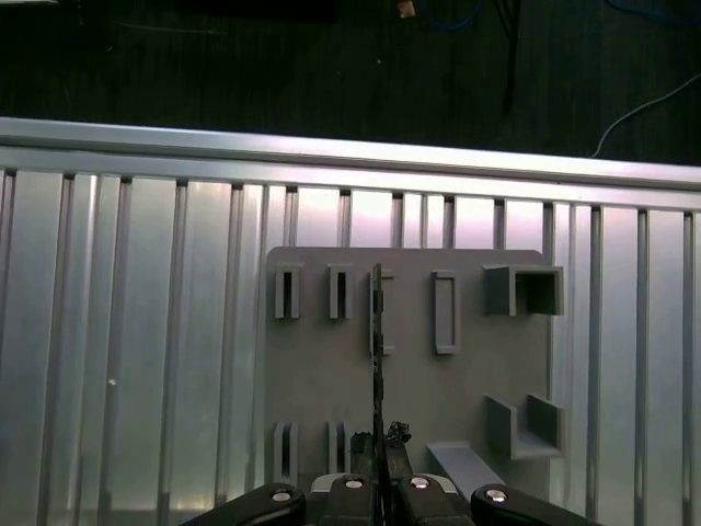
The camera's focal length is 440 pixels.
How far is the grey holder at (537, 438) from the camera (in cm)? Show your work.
Physical size ≈ 4.9 cm
Opposite edges: (486, 428), (561, 426)
Size in the image = √((561 − 486)² + (428 − 426)²) = 75 px
Depth = focal length × physical size / size in the image = 440 × 4.9 / 75 = 28.7 cm
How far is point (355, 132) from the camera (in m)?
1.148
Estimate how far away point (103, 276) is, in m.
0.304
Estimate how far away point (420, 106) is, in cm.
116.6
